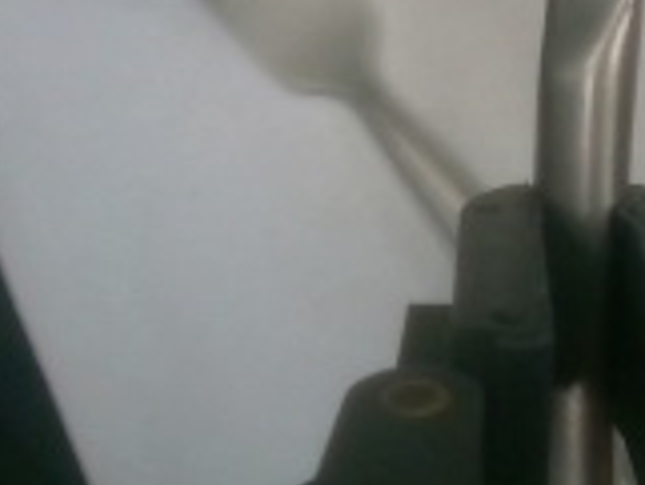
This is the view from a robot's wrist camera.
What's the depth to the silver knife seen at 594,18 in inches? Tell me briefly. About 3.2 in from the camera.
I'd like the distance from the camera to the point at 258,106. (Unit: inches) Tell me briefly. It's about 6.7 in away.
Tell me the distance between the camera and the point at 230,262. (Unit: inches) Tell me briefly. 6.6 in from the camera.
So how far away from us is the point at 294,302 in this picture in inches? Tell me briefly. About 6.5 in.
